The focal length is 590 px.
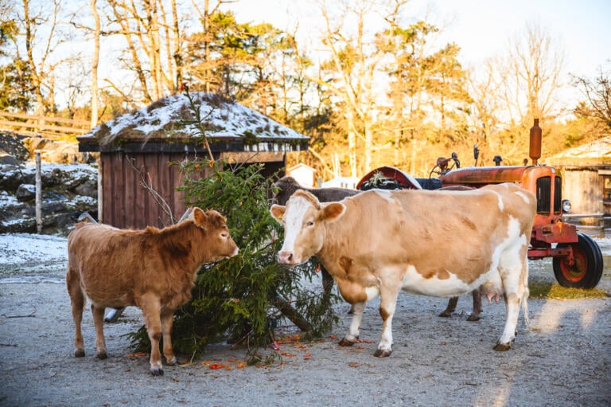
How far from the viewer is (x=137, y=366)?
586 centimetres

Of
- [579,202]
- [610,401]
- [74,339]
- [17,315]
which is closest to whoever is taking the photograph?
[610,401]

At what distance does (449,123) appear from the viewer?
135 feet

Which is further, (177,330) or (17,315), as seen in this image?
(17,315)

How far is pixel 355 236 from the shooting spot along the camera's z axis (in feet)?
21.2

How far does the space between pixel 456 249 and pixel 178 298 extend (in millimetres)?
3069

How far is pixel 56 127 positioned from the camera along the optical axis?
30.4 metres

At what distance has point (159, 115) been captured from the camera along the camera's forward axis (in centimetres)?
1499

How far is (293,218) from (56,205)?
16.1m

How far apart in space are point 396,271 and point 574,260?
5894 millimetres

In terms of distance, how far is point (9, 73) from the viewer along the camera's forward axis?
37.8 meters

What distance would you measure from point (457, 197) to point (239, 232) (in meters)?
2.62

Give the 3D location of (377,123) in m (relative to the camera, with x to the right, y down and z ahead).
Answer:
(4.97, -5.55, 40.47)

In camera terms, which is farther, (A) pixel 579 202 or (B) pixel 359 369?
(A) pixel 579 202

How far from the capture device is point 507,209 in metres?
6.97

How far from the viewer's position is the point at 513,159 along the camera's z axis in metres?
37.3

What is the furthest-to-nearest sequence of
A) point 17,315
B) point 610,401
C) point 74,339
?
point 17,315
point 74,339
point 610,401

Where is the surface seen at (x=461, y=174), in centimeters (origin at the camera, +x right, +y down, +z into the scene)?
(315, -58, 1182)

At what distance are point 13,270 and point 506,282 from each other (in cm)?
1059

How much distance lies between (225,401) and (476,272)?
324 centimetres

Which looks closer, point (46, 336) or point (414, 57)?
point (46, 336)

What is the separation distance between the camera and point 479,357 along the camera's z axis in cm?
630

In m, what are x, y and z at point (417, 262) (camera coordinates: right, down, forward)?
(1.23, 0.65, 6.48)
